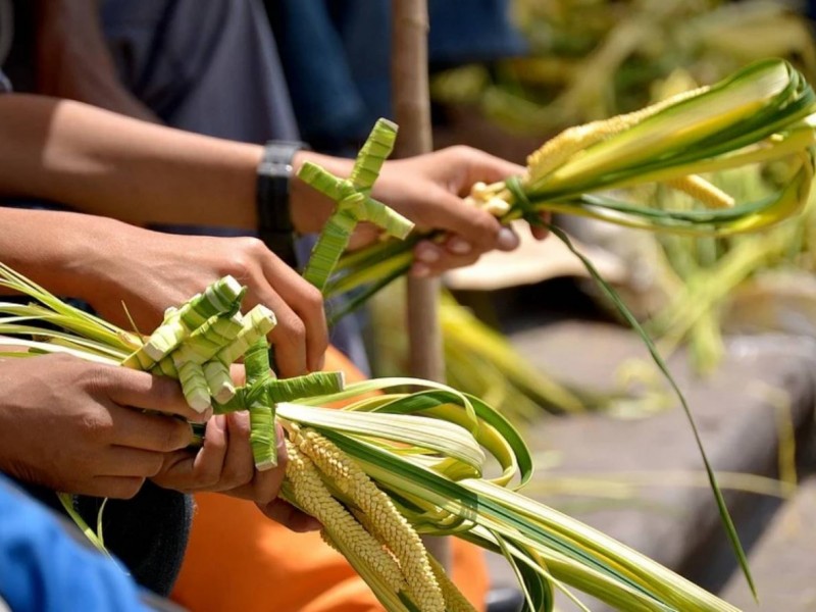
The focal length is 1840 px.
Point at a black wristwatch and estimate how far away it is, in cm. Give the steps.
Position in the image: (276, 198)
Edge pixels: (276, 141), (281, 258)
Size in the image = √((281 − 276)² + (258 − 141)²) = 117 px
Real size ≈ 6.0 cm
Distance = focal length × real size ÷ size in the image = 1840 × 6.0 ÷ 117 = 94.4 cm
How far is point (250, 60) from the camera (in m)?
1.125
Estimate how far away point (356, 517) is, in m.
0.799
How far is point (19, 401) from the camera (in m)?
0.724
